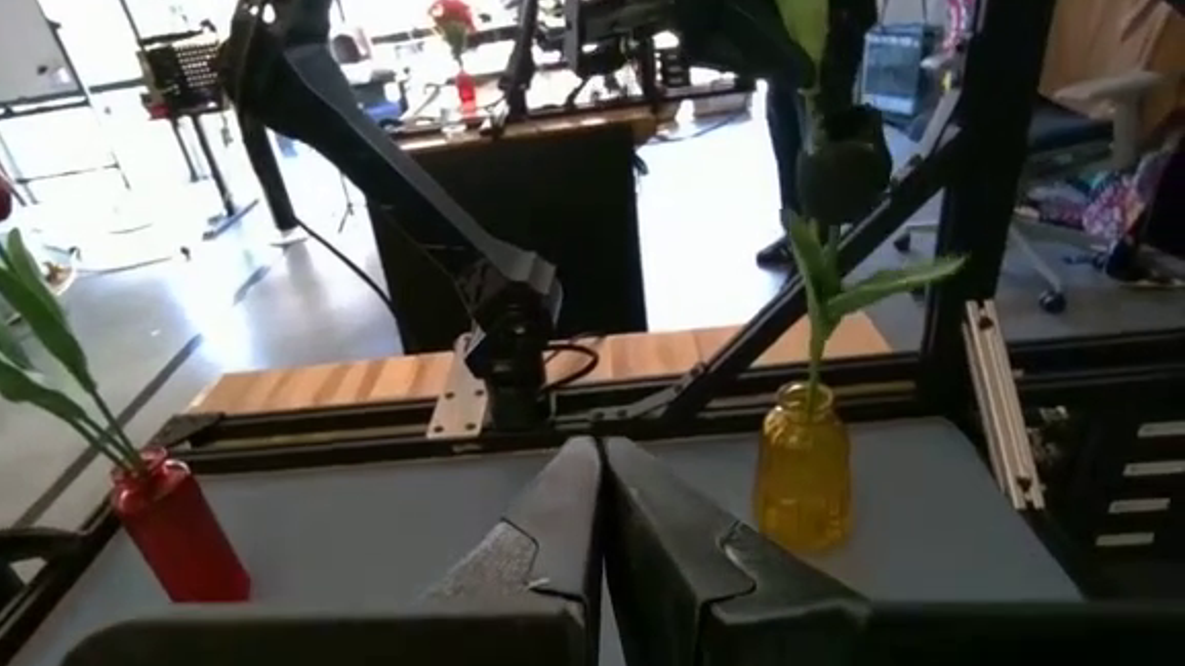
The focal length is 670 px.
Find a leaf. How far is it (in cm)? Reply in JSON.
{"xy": [845, 304], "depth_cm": 30.8}
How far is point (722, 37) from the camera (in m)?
0.338
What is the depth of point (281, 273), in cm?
355.5
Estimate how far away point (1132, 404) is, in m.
0.528
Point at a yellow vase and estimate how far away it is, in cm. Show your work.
Location: (804, 472)
Edge pixels: (757, 467), (849, 467)
Size in pixels = 849 - 757 = 92 px
Physical size ~ 5.8 cm
Distance from the camera = focal length * physical size / size in pixels = 670 * 5.8 / 92 = 42.2 cm
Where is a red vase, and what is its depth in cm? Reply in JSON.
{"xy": [162, 509], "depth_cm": 43.9}
